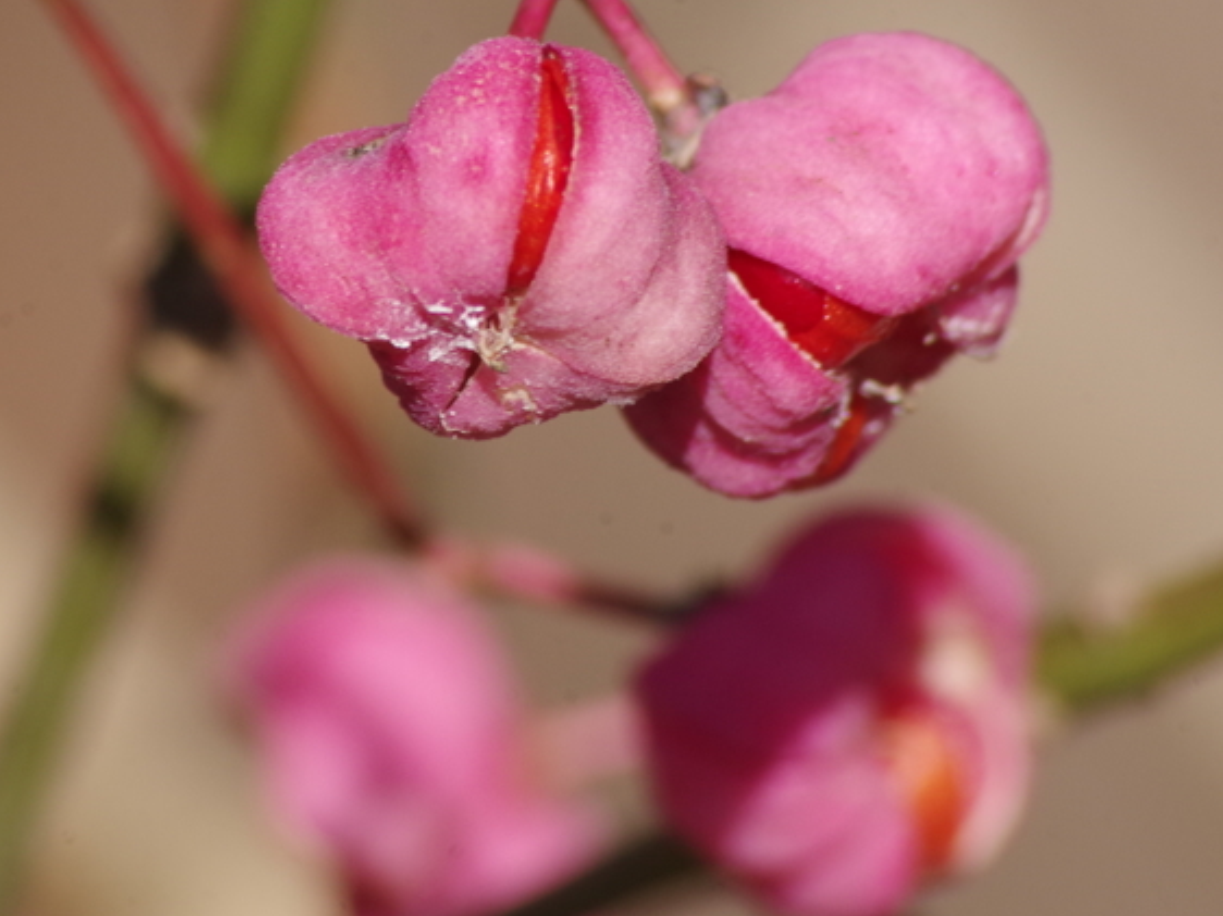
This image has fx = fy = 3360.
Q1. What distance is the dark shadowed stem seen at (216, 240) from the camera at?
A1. About 10.3 cm from the camera.

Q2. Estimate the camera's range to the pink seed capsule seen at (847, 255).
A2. Its depth is about 8.3 cm.

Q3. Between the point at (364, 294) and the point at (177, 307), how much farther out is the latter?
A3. Looks like 3.9 cm.

